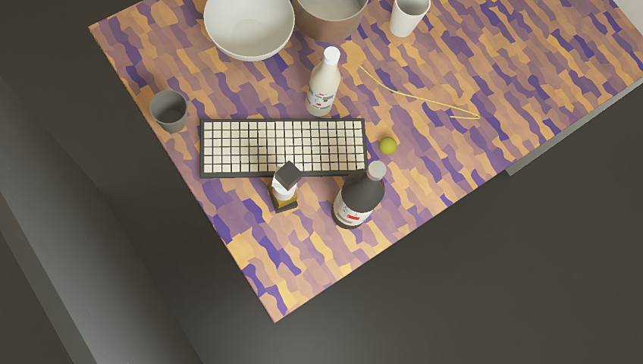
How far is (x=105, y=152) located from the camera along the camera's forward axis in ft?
7.245

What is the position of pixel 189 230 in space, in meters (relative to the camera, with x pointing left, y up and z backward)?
(0.476, -0.173, -2.163)

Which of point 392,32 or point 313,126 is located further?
point 392,32

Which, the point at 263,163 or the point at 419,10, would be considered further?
the point at 419,10

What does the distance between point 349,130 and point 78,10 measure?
5.112ft

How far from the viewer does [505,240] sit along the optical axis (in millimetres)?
2289

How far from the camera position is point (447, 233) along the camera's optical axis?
227.2 centimetres

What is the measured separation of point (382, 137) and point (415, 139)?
2.92 inches

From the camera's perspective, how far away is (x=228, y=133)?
1279 mm

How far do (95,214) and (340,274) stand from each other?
0.696 meters

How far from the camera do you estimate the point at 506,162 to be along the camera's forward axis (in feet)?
4.439

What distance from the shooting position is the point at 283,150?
128.2cm

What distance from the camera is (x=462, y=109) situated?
1.375 metres

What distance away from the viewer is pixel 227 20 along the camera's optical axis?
136.3cm

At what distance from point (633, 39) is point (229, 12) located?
3.245 feet

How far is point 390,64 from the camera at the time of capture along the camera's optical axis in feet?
4.561

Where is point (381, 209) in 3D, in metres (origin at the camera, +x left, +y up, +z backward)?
(-0.128, -0.059, -1.288)

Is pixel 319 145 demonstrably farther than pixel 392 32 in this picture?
No

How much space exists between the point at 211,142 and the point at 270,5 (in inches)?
13.80

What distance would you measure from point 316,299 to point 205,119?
1.048m

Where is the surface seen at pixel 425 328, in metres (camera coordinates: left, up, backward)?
(-0.372, -0.527, -2.160)
